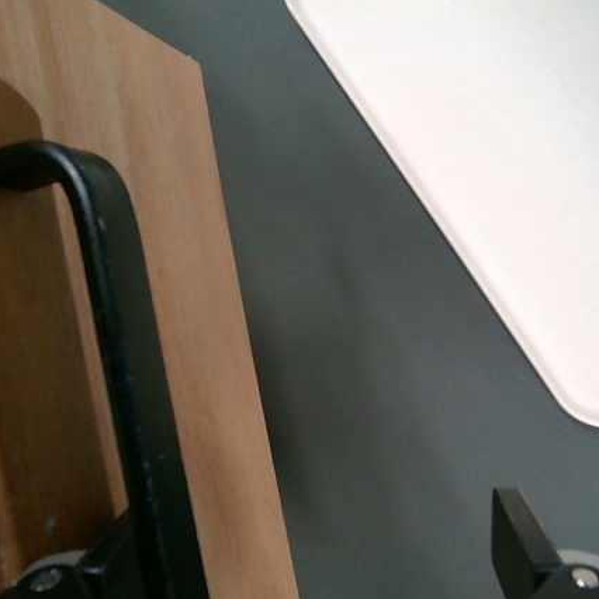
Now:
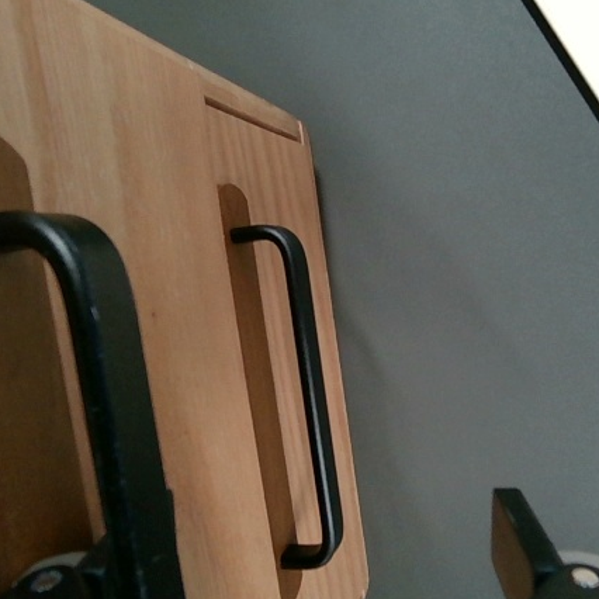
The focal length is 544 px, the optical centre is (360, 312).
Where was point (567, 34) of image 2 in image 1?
[352, 80]
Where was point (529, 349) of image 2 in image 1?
[346, 356]
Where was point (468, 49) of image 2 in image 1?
[277, 98]
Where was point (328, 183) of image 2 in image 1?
hidden
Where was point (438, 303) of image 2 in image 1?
[270, 319]
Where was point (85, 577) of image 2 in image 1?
on the gripper
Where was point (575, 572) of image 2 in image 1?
on the gripper
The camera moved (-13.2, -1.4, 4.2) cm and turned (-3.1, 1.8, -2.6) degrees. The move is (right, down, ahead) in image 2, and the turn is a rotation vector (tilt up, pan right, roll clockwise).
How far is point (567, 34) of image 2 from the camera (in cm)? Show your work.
Match in image 1: (352, 80)
Lens distortion: small
Corrected for the turn = (352, 80) rotated by (3.1, -1.8, 2.6) degrees = (346, 44)
Shift in x = 346 - 567 = -221 px
Pixels from centre = 346 - 360 = -14 px
Depth = (focal length * move right - pixels from centre * move ahead) / shift = (544 * (-13.2) - (-14) * 4.2) / (-221) = (-7180.8 - (-58.8)) / (-221) = -7122 / (-221) = 32.2 cm
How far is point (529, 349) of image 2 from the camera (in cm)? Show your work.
Match in image 1: (346, 356)
Lens distortion: small
Corrected for the turn = (346, 356) rotated by (3.1, -1.8, 2.6) degrees = (328, 325)
Shift in x = 328 - 529 = -201 px
Pixels from centre = 328 - 360 = -32 px
Depth = (focal length * move right - pixels from centre * move ahead) / shift = (544 * (-13.2) - (-32) * 4.2) / (-201) = (-7180.8 - (-134.4)) / (-201) = -7046.4 / (-201) = 35.1 cm
